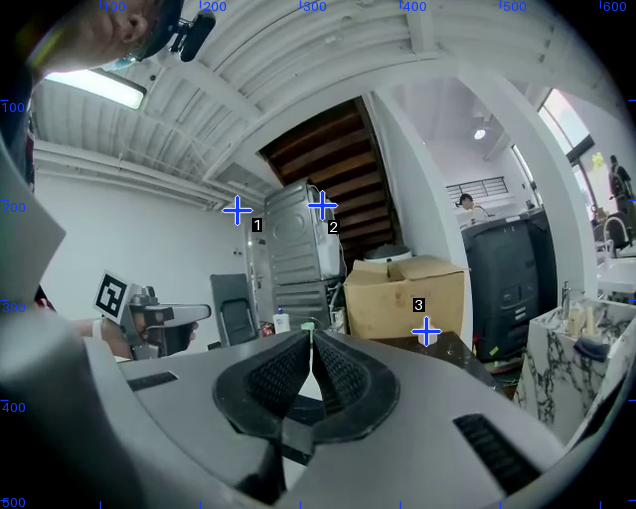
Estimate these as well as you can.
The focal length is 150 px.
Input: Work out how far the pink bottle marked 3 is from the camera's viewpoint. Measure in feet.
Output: Estimated at 1.6 feet.
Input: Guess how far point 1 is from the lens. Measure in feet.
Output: Roughly 8.6 feet from the viewpoint.
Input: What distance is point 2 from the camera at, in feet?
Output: The camera is 4.3 feet from point 2.
